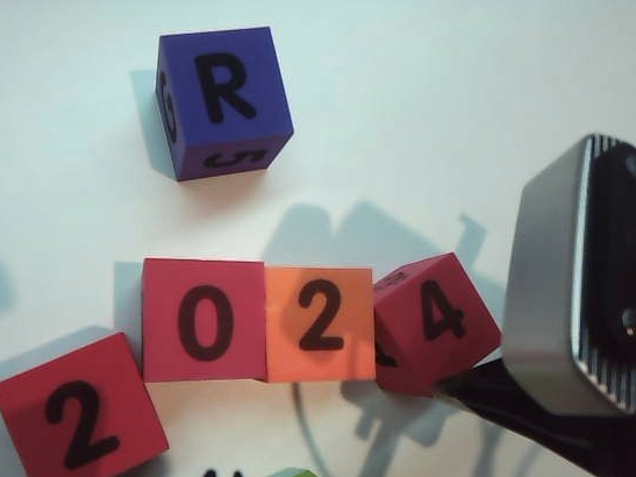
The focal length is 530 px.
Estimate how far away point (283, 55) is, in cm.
29.6
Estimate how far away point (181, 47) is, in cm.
22.9
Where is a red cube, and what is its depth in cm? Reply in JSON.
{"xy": [435, 326], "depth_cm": 24.6}
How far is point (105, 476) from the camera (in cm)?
20.2
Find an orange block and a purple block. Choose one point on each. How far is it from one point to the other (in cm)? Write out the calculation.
Orange block: at (319, 307), depth ≈ 23.2 cm
Purple block: at (219, 80), depth ≈ 23.1 cm
Difference in the image plane ≈ 10.9 cm
Depth difference = 23.2 − 23.1 = 0.1 cm
Distance = √(difference in the image plane² + depth difference²) = √(10.9² + 0.1²) = 10.9 cm
